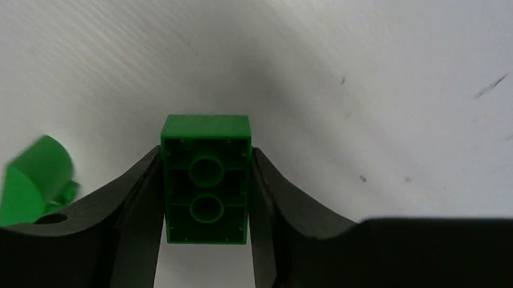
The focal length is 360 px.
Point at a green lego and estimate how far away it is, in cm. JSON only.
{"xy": [206, 148], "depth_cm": 13.1}
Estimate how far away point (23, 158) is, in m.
0.151
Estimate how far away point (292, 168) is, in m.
0.173
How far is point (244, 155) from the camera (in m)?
0.131
